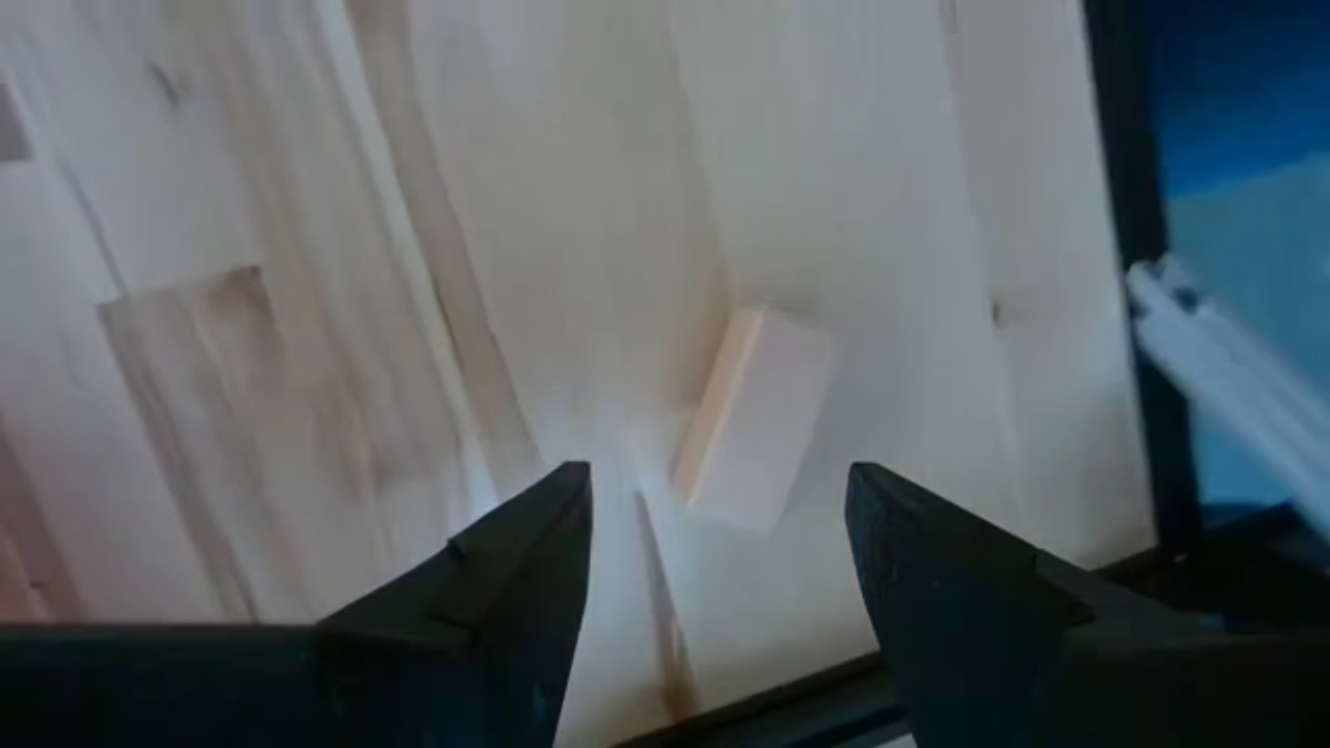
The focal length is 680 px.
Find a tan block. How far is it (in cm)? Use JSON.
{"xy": [753, 416], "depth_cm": 22.5}
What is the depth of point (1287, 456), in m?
0.232
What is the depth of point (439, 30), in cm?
19.6
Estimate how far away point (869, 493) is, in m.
0.098
